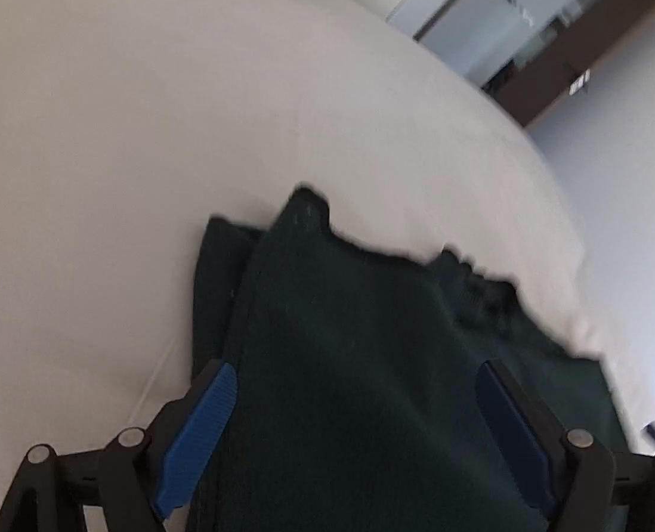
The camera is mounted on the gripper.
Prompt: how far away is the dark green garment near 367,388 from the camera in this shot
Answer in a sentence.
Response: It's 0.157 metres away.

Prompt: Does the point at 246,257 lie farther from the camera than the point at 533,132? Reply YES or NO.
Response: NO

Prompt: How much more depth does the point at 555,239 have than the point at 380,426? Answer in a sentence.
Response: That's about 0.444 metres.

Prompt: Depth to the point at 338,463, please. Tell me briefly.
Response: Looks like 0.135 metres.

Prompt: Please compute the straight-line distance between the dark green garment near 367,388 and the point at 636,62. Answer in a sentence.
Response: I'd say 2.369 metres.

